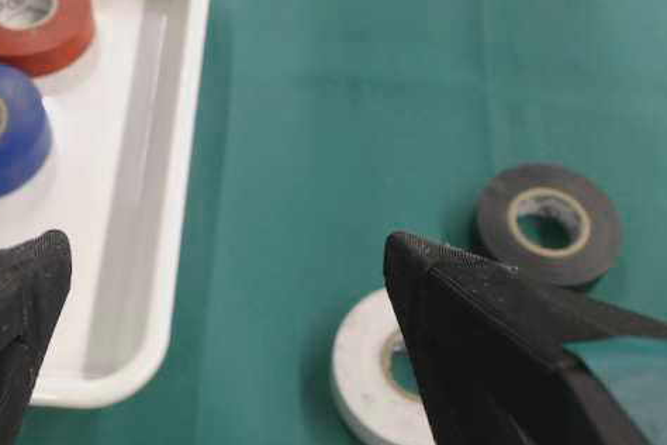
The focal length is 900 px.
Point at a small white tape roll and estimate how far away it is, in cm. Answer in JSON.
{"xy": [386, 416], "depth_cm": 37.5}
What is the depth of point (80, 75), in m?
0.50
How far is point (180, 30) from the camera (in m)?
0.48
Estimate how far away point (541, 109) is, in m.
0.48
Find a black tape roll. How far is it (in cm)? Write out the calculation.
Position in the image: (545, 190)
Endpoints: (485, 190), (615, 256)
Apparent size = sqrt((615 - 485)^2 + (256 - 190)^2) = 146 px
Physical size ≈ 6.6 cm
Depth = focal length * physical size / apparent size = 900 * 6.6 / 146 = 40.7 cm
